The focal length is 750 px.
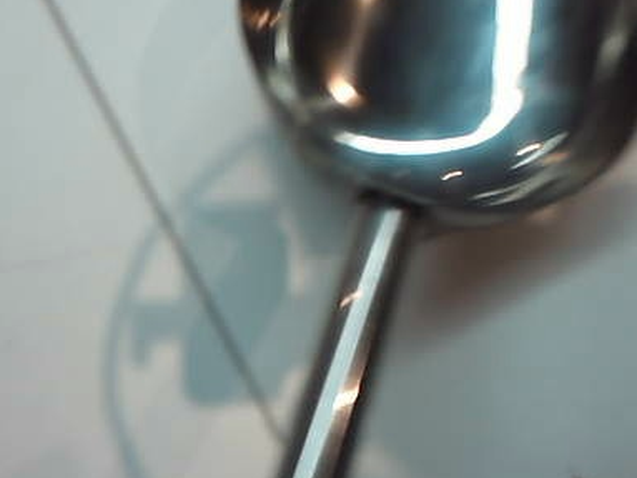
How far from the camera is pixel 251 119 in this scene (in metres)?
0.269

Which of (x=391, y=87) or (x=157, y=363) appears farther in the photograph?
(x=157, y=363)

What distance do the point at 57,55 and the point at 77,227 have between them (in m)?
0.061

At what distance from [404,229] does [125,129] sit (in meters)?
0.114

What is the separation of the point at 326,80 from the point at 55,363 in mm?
137

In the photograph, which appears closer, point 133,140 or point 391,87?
point 391,87

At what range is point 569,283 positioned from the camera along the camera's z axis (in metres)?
0.265

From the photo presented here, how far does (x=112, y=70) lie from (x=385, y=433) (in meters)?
0.159

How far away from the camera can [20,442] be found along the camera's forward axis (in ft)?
0.863

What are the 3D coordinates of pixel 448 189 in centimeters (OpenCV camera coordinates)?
(3.6, -1.4, 20.8)

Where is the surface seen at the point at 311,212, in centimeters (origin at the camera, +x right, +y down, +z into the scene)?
(-0.2, -0.9, 26.7)

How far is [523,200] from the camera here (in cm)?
21.3

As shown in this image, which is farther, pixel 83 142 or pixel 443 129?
pixel 83 142

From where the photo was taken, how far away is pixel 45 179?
0.877 ft

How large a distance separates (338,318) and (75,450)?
0.117 meters

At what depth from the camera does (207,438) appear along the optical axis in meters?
0.262

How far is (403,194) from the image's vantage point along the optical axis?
0.208m

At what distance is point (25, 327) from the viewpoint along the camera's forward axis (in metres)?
0.265

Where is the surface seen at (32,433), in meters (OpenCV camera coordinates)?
(-0.096, 0.065, 0.263)

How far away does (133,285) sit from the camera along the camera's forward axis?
0.265m

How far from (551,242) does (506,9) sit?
0.097 m
